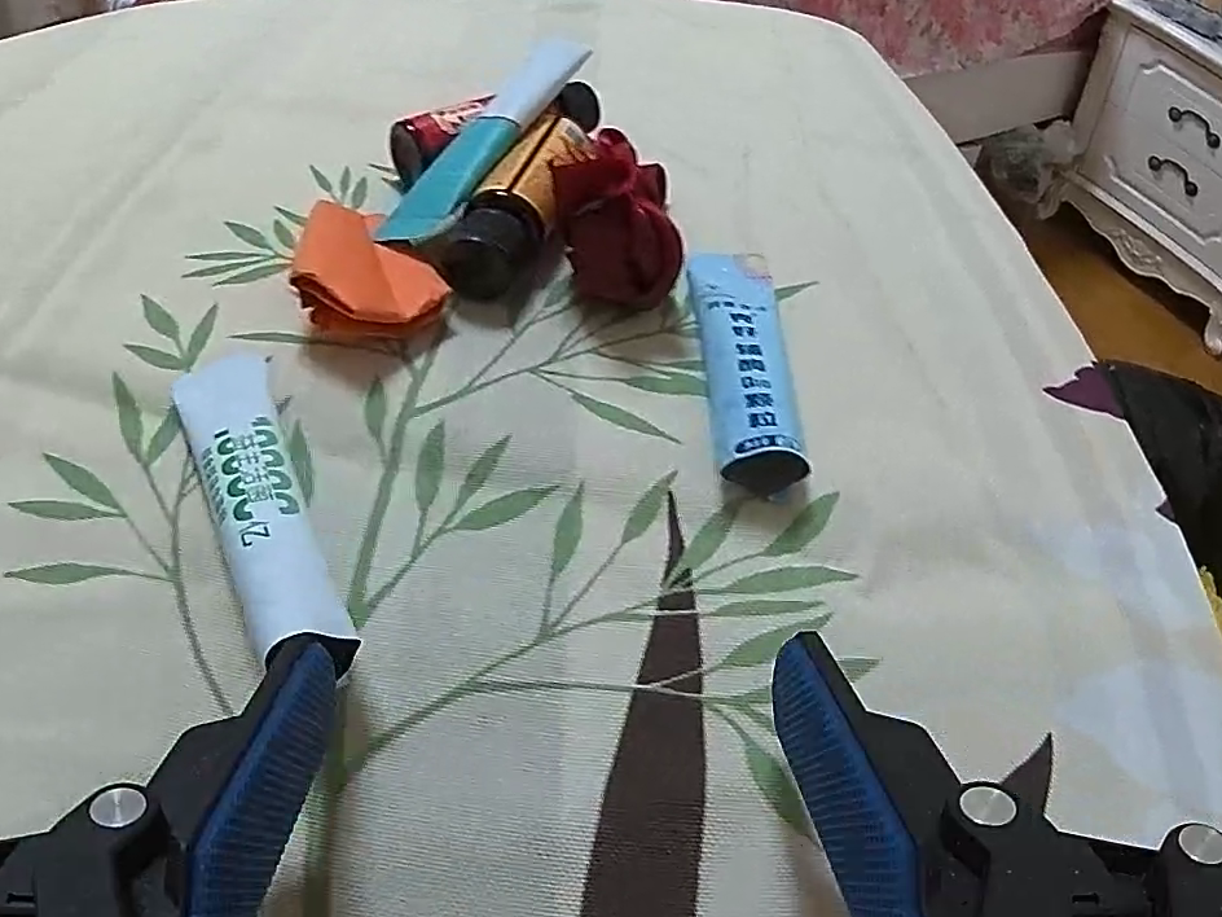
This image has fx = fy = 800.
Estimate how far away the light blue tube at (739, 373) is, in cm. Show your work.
Real span: about 1.9 cm
Edge pixels: (705, 380), (789, 364)
Span in the image = sqrt((789 - 705)^2 + (380 - 364)^2) = 86 px
Depth = focal length * real span / span in the image = 800 * 1.9 / 86 = 17.7 cm
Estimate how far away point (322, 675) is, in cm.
10.9
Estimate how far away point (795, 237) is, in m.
0.227
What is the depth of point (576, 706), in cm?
13.0
